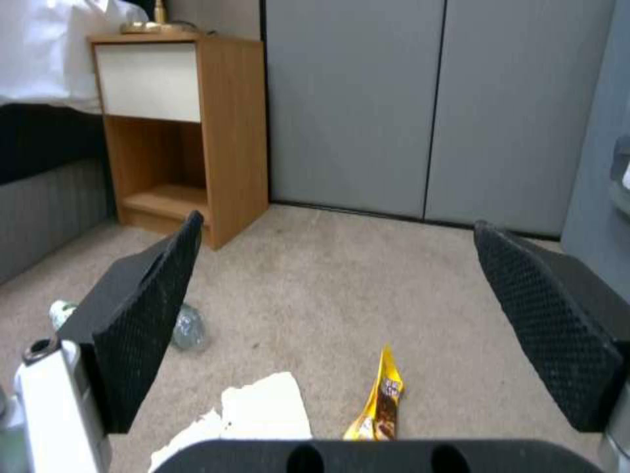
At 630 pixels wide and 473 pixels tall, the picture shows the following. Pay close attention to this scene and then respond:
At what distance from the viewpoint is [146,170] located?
1114mm

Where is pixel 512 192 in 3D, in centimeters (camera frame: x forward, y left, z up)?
(100.3, -62.4, 11.1)

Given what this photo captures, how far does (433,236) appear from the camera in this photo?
3.370 ft

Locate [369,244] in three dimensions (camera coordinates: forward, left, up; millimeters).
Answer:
(969, -164, -11)

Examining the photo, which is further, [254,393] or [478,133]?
[478,133]

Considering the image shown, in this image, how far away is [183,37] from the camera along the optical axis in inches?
30.22

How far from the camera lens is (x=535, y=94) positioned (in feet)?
3.00

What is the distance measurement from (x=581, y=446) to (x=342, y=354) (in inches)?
14.67

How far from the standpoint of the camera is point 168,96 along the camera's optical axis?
842 mm

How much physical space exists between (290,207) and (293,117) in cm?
24.5

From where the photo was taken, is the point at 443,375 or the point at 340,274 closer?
the point at 443,375

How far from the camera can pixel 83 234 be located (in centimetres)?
100.6

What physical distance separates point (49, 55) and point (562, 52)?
134.4 centimetres

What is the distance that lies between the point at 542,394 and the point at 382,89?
30.06 inches

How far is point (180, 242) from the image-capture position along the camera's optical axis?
0.348 ft

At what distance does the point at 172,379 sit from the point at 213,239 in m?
0.41

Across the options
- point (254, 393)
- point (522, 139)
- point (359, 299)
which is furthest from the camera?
point (522, 139)

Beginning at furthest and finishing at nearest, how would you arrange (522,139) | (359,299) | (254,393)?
(522,139) → (359,299) → (254,393)

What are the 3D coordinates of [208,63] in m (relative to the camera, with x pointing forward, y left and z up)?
(0.810, 0.271, 0.336)

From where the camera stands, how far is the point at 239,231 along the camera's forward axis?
102.2 centimetres

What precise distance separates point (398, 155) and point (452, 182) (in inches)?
7.38

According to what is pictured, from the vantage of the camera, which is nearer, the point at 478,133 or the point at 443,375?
the point at 443,375

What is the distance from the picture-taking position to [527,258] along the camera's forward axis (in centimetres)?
9.2
